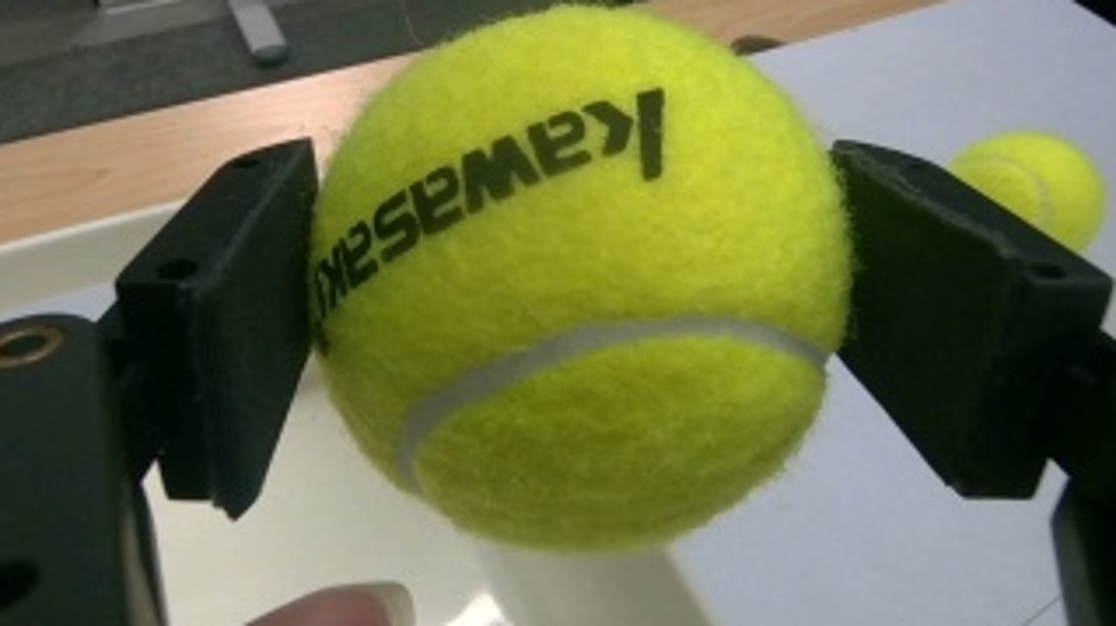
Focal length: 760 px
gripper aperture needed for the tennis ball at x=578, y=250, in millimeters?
66 mm.

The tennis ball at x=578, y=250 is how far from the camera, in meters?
0.078 m.

